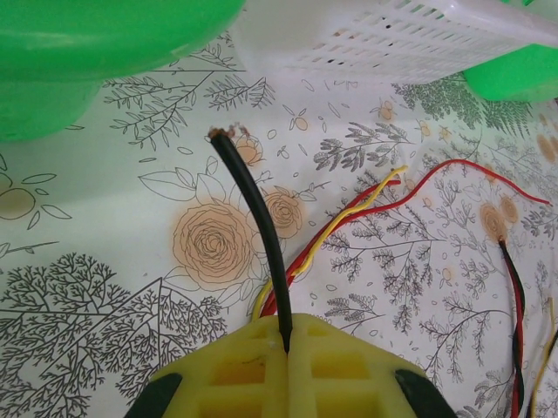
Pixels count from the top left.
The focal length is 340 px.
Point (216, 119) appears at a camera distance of 18.1 centimeters.
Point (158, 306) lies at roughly 13.7 centimeters from the camera.
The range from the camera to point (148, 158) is 15.5 centimeters.
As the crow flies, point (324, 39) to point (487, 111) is 29.9 centimeters.
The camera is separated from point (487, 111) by 37.1 centimeters.
